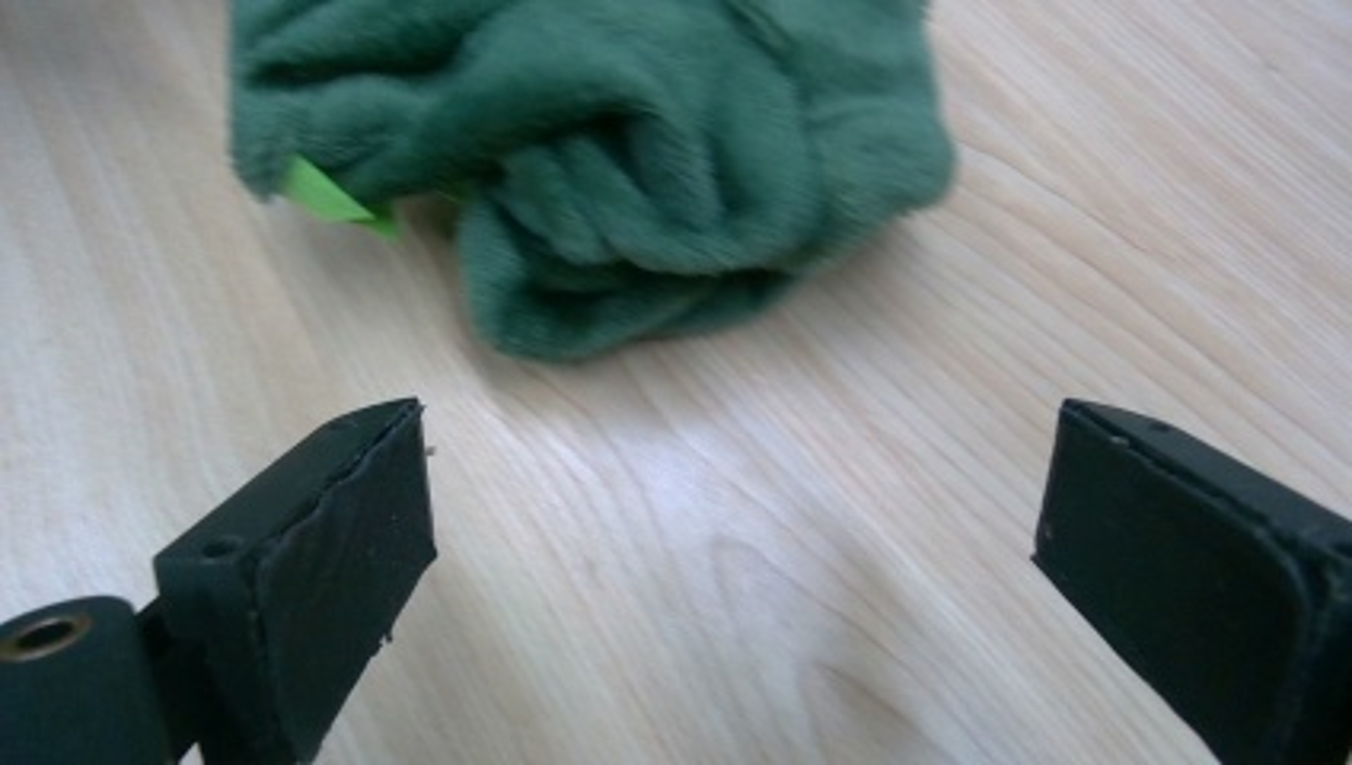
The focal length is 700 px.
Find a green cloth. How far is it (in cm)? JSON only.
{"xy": [677, 145], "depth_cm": 11.8}
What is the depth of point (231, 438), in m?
0.147
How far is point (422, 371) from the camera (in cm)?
15.4
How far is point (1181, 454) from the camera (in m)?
0.072
